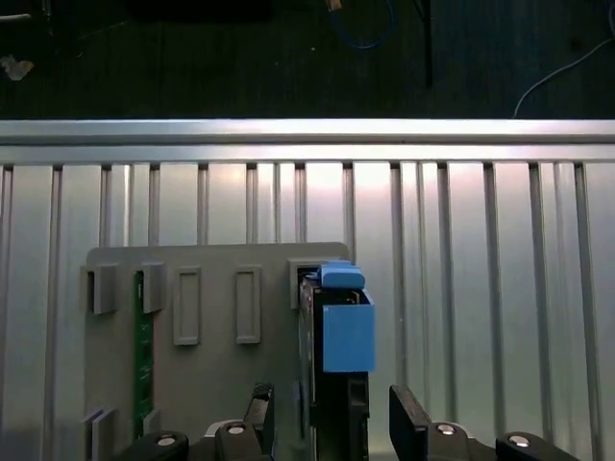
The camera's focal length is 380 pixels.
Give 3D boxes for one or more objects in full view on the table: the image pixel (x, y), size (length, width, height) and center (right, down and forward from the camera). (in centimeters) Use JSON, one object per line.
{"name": "gray plastic holder", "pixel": [98, 289], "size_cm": [3.5, 1.6, 3.1], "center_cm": [-15.5, 4.4, 28.6]}

